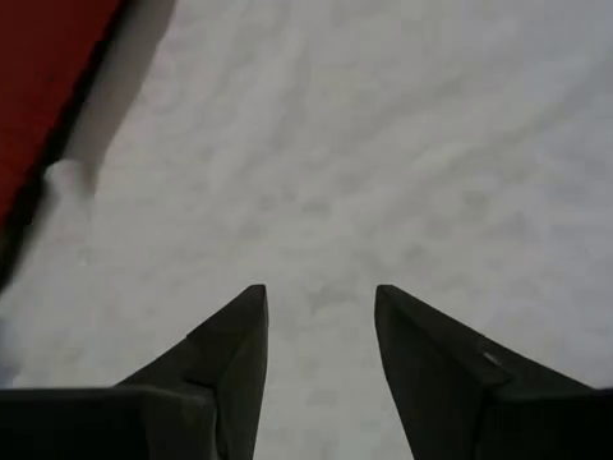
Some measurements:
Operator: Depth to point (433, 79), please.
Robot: Estimated at 22.2cm.
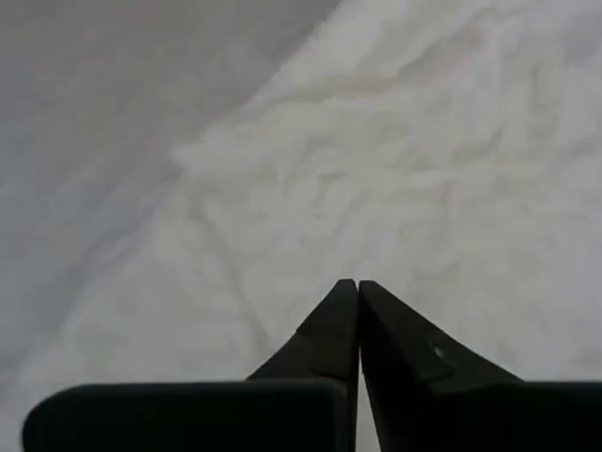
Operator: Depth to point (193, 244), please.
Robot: Estimated at 17.5cm.
